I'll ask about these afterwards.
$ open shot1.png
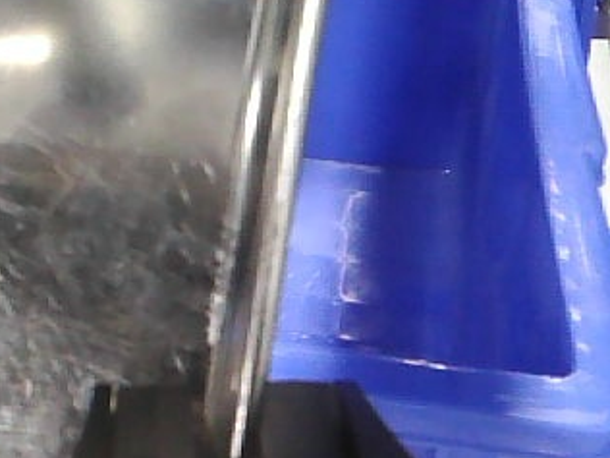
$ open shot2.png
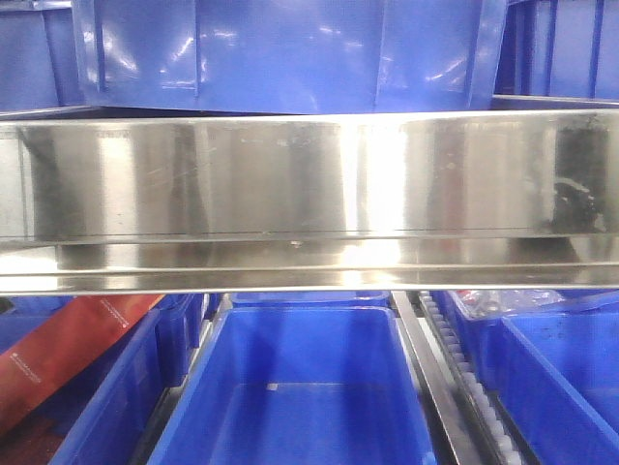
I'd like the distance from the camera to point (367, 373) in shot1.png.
About 26 centimetres

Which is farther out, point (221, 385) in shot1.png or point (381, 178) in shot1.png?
Point (381, 178) in shot1.png

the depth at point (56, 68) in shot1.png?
About 17 centimetres

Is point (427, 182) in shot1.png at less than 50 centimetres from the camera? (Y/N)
N

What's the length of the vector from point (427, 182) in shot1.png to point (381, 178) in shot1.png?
About 3 centimetres

